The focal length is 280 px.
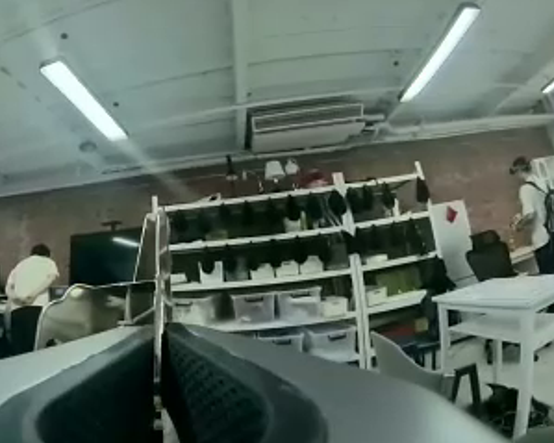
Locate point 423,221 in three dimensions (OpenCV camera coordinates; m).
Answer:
(1.586, 0.022, 3.127)

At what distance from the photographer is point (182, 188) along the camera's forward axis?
3420 mm

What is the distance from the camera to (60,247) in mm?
3027

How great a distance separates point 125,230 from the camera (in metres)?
2.879

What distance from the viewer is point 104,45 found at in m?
1.566

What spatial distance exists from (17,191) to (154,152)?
7.766ft

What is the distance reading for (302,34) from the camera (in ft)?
6.833

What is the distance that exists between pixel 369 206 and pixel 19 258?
463.2cm

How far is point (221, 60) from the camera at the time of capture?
214.3 centimetres

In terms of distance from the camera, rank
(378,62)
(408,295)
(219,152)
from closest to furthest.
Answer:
(378,62), (408,295), (219,152)

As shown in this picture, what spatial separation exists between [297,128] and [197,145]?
4.418ft

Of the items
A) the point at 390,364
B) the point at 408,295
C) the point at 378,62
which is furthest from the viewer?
the point at 408,295

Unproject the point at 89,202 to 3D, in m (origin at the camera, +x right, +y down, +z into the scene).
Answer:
(-2.500, -0.212, 3.201)

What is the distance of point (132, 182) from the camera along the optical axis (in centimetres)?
334.1

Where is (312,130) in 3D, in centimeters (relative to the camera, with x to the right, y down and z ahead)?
(43.2, -101.1, 320.2)

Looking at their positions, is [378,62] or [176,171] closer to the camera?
[378,62]

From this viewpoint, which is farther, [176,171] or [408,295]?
[176,171]

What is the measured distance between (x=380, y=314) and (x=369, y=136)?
2115 millimetres

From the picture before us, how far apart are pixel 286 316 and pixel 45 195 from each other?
3656mm

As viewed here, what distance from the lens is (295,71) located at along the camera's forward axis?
2.563 metres

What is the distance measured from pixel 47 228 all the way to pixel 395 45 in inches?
187.26

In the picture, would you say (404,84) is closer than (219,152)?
Yes

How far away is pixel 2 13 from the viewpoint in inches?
35.85
